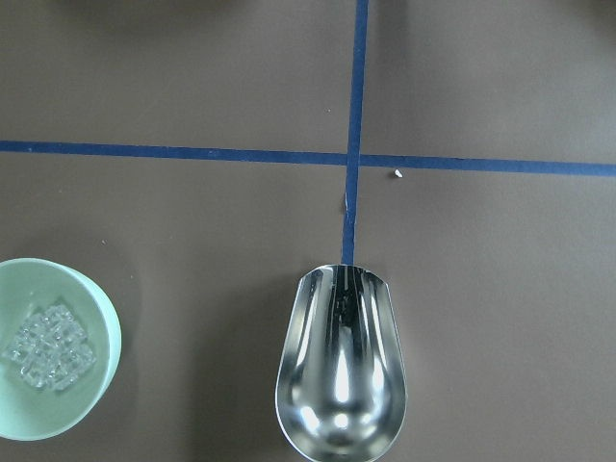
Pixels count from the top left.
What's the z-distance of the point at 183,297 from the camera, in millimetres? 383
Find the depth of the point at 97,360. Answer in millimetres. 376
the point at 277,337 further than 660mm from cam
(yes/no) no
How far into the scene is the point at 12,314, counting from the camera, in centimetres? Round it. 37
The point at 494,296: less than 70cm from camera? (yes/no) yes
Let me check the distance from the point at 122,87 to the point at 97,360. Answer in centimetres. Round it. 24
